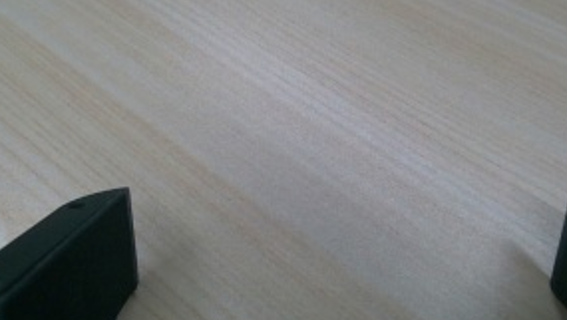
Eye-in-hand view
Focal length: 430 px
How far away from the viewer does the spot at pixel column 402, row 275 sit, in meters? Approximately 0.096 meters.
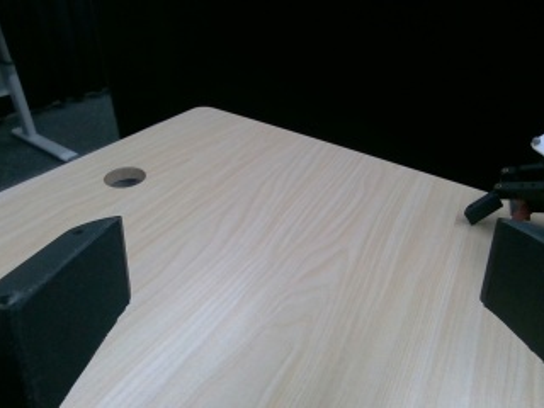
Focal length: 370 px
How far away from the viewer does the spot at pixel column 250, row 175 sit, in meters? Approximately 0.477 meters.
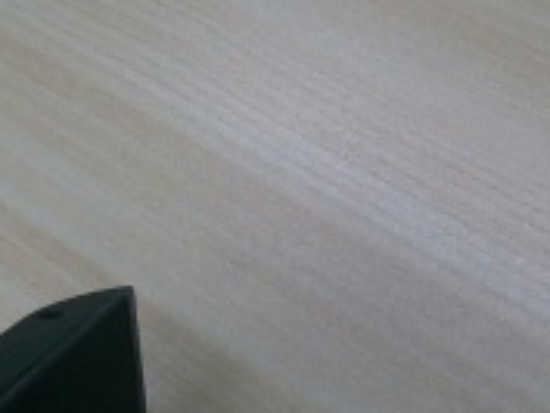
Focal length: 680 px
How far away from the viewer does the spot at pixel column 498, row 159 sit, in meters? Approximately 0.114 meters.
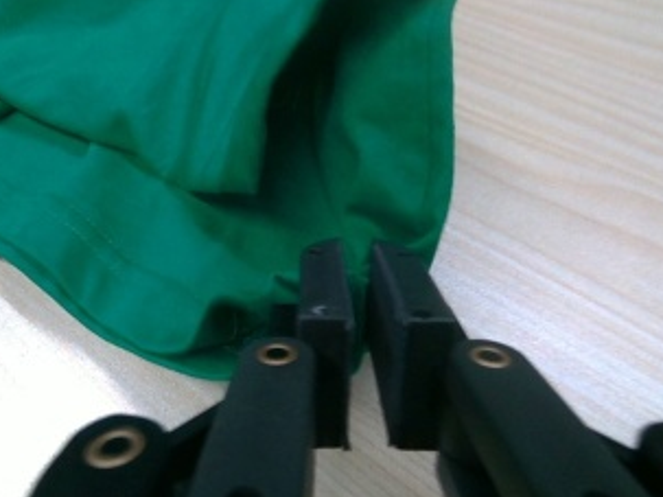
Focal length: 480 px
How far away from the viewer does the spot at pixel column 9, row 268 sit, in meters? Approximately 0.147 meters.
